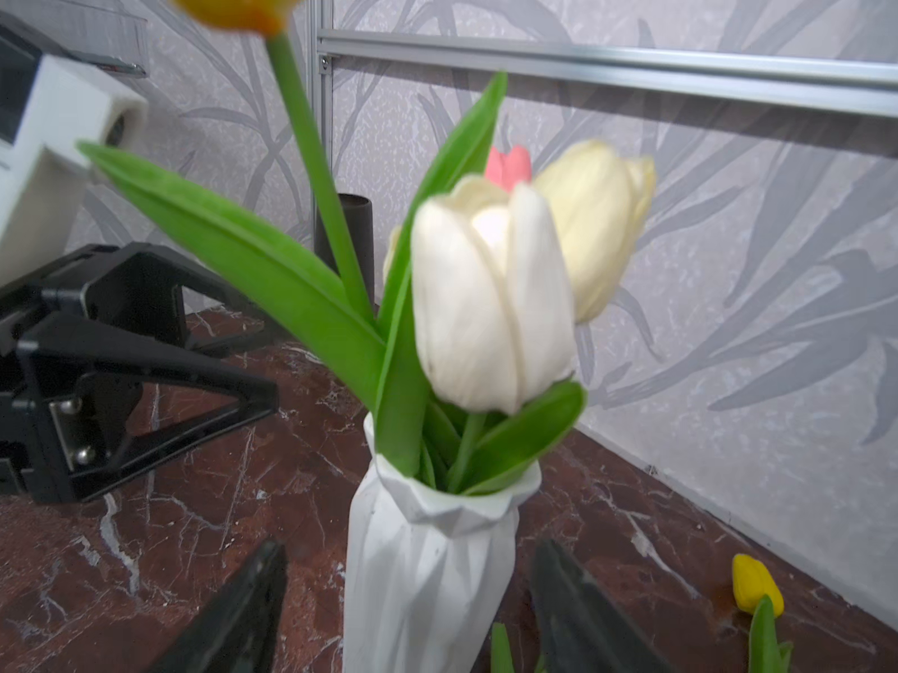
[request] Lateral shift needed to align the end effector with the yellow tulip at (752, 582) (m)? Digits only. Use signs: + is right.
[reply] +0.317
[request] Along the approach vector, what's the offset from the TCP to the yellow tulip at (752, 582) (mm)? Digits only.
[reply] 147
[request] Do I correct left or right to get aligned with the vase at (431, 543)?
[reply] right
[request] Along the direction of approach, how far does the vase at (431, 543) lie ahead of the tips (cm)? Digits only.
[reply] 2.9
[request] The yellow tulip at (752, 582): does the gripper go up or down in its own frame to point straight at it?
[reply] down
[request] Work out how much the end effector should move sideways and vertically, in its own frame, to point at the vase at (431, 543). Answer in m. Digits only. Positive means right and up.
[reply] [+0.011, -0.035]
